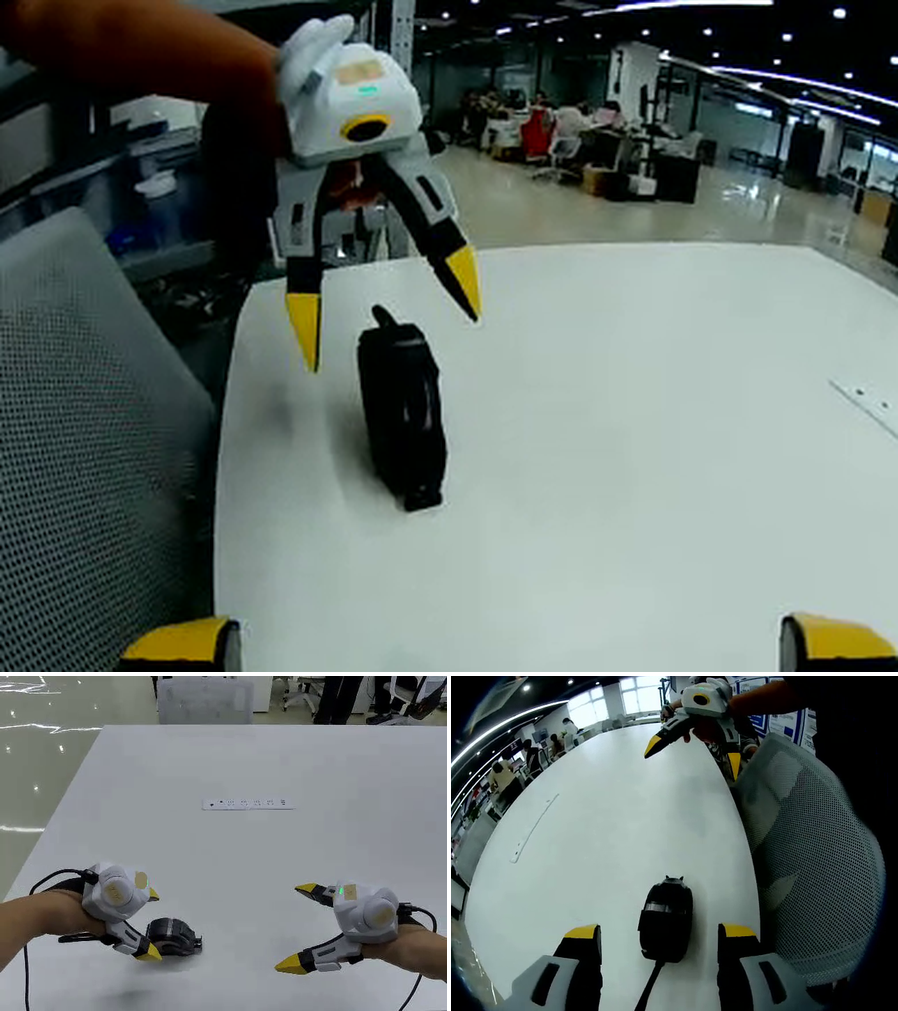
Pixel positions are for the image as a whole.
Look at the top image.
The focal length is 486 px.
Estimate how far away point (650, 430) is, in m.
0.364
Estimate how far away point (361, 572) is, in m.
0.244
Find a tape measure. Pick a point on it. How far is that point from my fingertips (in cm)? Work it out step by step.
Where the fingertips would meet: pixel (526, 620), depth ≈ 12.5 cm
Tape measure: pixel (400, 409), depth ≈ 27.5 cm
Ahead = object depth − fingertip depth = 27.5 − 12.5 = 15.0 cm
Right of the fingertips ≈ -6.8 cm
Down from the fingertips ≈ -5.6 cm
Distance = √(ahead² + right² + down²) = √(15.0² + (-6.8)² + (-5.6)²) = 17.4 cm
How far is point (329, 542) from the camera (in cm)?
25.8
